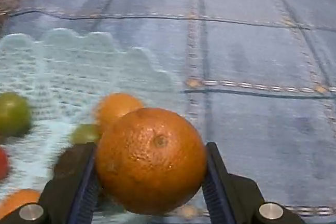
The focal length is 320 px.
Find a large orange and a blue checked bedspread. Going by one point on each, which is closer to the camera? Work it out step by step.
Large orange: pixel (150, 160), depth ≈ 9.8 cm
Blue checked bedspread: pixel (307, 64), depth ≈ 31.2 cm
Depths: 9.8 < 31.2
Answer: large orange
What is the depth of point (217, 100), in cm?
27.4
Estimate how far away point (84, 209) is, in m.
0.088
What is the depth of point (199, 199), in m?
0.197
